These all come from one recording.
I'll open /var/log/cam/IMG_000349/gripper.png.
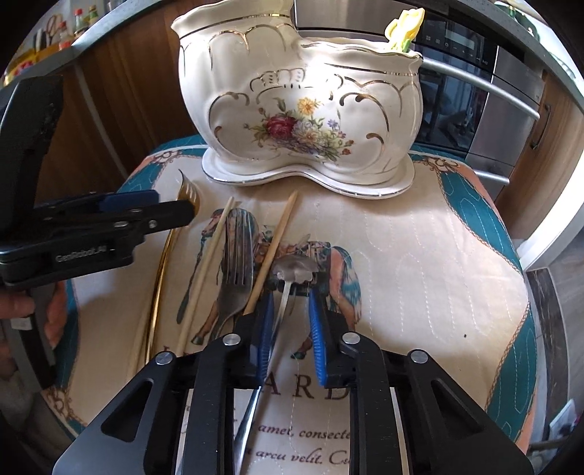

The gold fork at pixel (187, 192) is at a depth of 0.17 m.
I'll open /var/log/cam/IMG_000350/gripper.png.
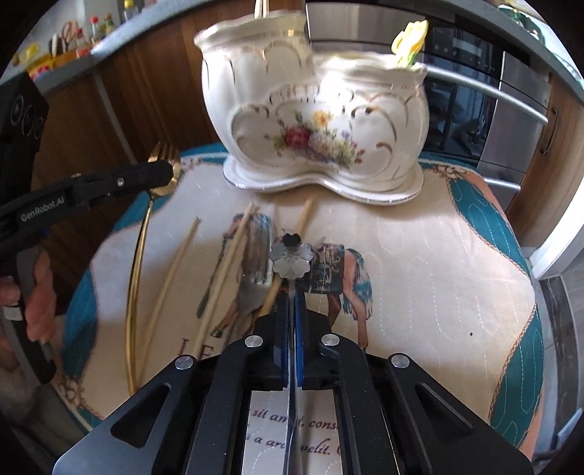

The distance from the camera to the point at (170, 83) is 0.32 m.
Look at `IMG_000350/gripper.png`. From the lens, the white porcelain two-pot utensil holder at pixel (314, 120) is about 0.13 m away.
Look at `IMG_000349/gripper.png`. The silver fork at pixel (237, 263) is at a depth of 0.15 m.
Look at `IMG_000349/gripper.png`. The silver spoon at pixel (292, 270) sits 0.14 m from the camera.
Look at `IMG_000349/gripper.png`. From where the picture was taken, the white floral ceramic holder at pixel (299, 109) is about 0.12 m away.
